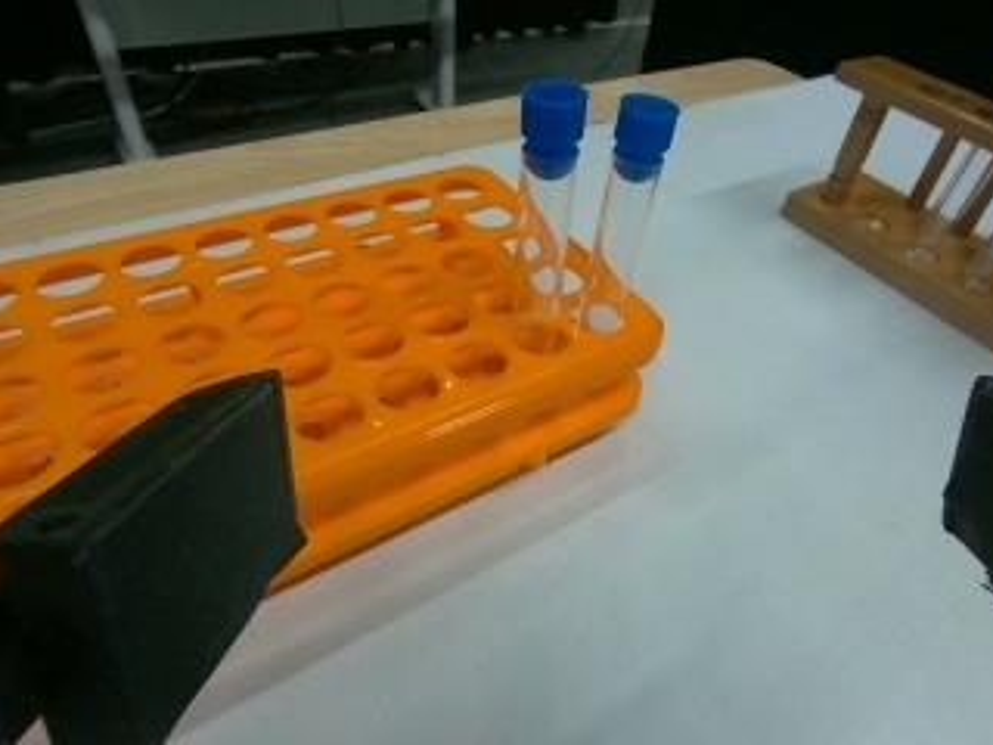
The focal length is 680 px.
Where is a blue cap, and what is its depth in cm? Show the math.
Position in the image: (553, 110)
Opposite edges: (555, 79), (555, 178)
Size in the image = 178 - 79 = 99 px
Real size ≈ 2.3 cm
Depth = focal length * real size / size in the image = 680 * 2.3 / 99 = 15.8 cm
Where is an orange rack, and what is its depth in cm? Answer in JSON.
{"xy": [342, 287], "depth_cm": 21.8}
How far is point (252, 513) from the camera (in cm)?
7.7
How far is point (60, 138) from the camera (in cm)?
156.0
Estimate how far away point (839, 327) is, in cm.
31.2
